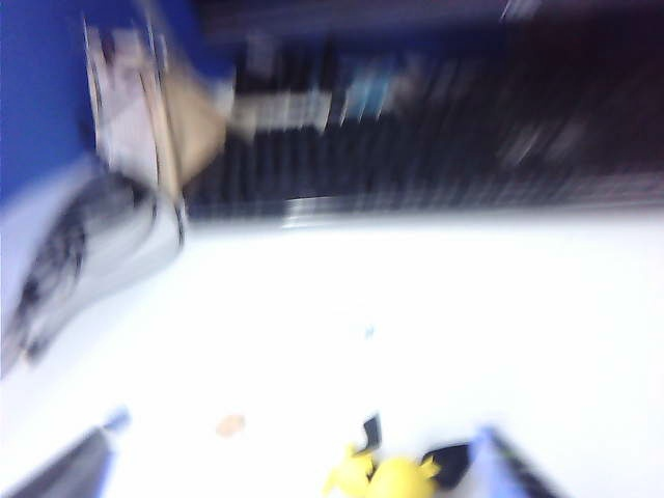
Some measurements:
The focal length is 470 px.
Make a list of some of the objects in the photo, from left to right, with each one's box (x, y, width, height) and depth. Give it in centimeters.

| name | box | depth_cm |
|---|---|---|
| small orange object | [216, 414, 29, 24] | 28.7 |
| black plastic part | [358, 414, 24, 39] | 26.1 |
| black plastic part | [422, 444, 48, 46] | 23.3 |

